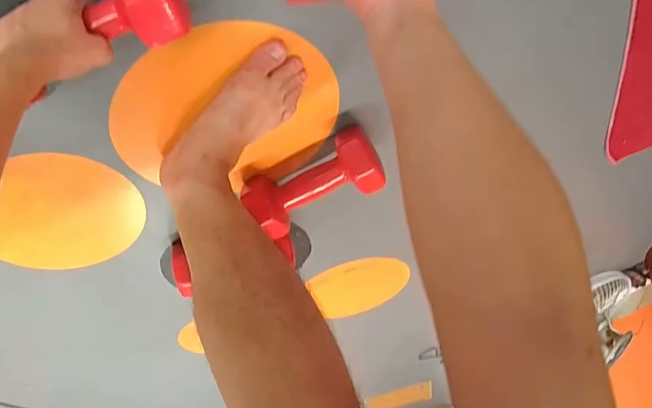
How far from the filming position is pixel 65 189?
0.646 m

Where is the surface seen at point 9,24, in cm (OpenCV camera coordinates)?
(-25.2, -17.1, 31.1)

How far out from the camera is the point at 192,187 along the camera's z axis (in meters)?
0.513

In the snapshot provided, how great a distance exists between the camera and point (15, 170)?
1.942 feet

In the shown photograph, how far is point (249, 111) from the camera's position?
537mm

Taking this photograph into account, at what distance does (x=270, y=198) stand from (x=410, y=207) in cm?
41.9

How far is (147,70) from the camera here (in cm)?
48.1

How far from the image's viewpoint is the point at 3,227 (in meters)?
0.592

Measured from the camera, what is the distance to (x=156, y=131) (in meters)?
0.565

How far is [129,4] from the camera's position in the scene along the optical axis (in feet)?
1.085

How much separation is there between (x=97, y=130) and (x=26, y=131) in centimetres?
9.7

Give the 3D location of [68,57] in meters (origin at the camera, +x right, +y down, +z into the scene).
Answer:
(-0.195, -0.128, 0.319)

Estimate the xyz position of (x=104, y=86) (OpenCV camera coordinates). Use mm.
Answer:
(-243, -145, 479)

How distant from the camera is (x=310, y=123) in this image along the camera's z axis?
2.211 ft

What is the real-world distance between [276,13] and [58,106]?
0.277 meters

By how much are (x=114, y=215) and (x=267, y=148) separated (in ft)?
0.897
